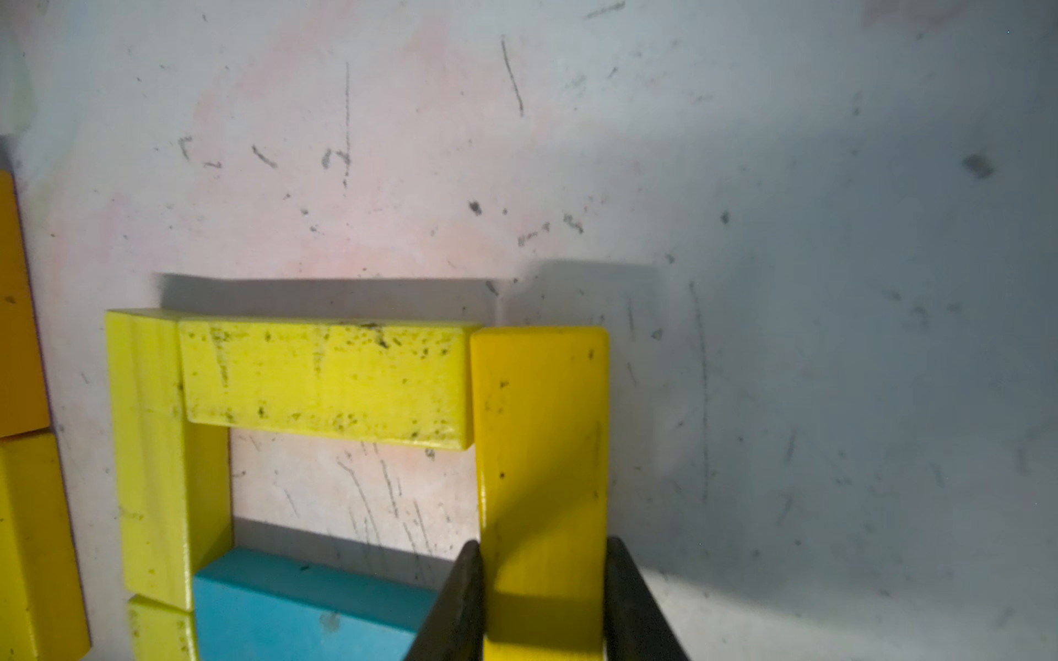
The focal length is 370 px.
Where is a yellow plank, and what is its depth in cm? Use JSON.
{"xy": [174, 473], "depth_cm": 11.7}
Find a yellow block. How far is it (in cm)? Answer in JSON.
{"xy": [541, 370], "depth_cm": 8.0}
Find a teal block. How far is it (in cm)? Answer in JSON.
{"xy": [277, 607], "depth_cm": 11.4}
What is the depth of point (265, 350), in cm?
10.4
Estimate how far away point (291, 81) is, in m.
0.111
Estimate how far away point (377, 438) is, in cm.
10.0
